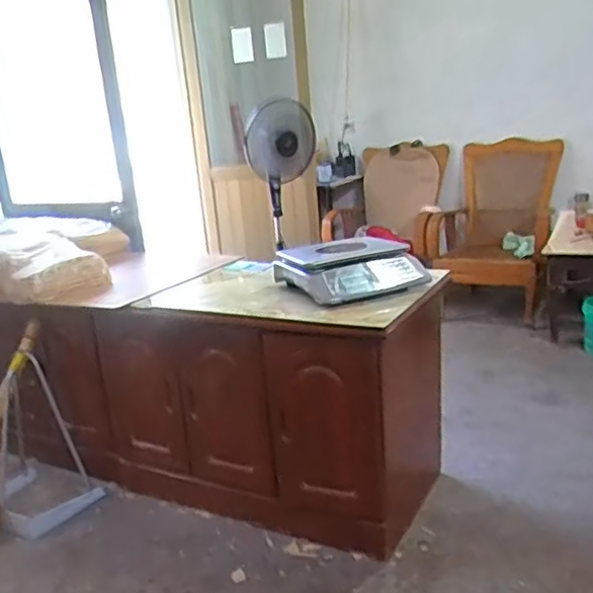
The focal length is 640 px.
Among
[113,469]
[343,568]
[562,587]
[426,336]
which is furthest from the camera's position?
[113,469]

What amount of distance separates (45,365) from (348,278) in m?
1.143

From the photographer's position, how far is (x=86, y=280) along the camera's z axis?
6.681 feet

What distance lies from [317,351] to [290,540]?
0.606 meters

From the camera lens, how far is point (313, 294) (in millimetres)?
1732

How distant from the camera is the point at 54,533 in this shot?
2000 mm

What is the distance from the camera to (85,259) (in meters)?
2.021

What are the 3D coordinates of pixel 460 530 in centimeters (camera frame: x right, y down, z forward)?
(48.5, 69.1, 184.3)

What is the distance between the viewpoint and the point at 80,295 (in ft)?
6.681

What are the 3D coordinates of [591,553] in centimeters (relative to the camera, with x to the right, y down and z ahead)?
(78.9, 68.6, 166.4)

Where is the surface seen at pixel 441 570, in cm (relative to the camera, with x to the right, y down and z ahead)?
(39.9, 75.2, 171.4)

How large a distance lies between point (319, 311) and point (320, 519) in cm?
61.0

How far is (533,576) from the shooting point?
163.7 centimetres

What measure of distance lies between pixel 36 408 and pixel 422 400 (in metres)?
1.339

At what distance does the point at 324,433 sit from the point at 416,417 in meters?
0.516

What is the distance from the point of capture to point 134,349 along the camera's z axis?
200.4 cm

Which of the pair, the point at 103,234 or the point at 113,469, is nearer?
the point at 113,469

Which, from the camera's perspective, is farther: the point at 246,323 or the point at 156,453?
the point at 156,453

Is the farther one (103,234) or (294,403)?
(103,234)

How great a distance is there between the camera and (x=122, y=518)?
6.781ft

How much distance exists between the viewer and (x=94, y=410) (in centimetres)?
216.2

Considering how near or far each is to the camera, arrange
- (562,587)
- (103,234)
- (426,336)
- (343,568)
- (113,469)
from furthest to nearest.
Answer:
(103,234), (113,469), (426,336), (343,568), (562,587)

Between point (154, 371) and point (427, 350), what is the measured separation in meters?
0.865
